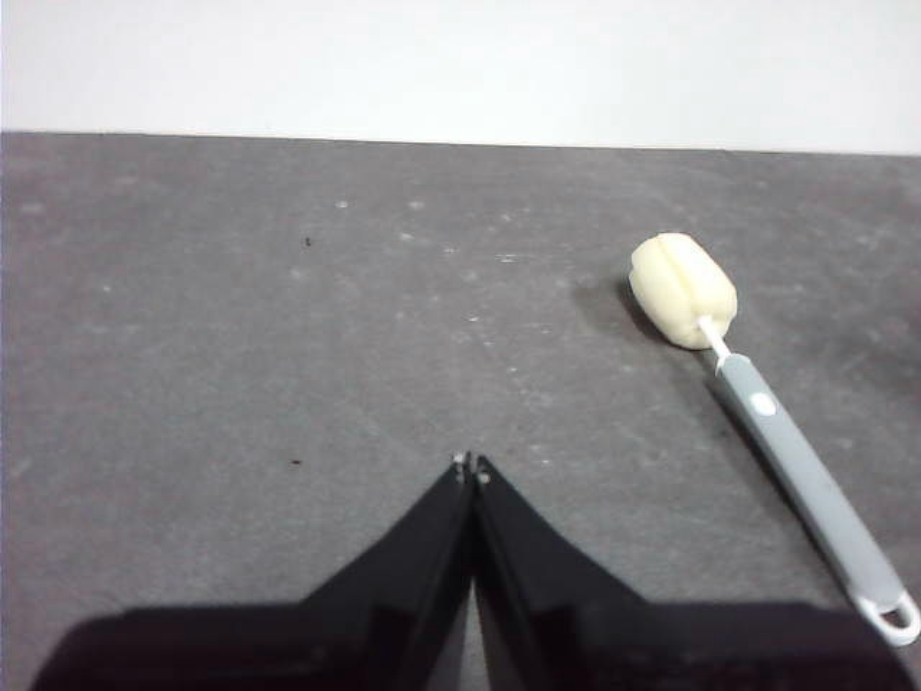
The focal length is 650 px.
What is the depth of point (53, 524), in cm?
25.8
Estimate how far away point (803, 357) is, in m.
0.423
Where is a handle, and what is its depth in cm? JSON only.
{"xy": [878, 593], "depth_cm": 25.7}
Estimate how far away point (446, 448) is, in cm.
31.8
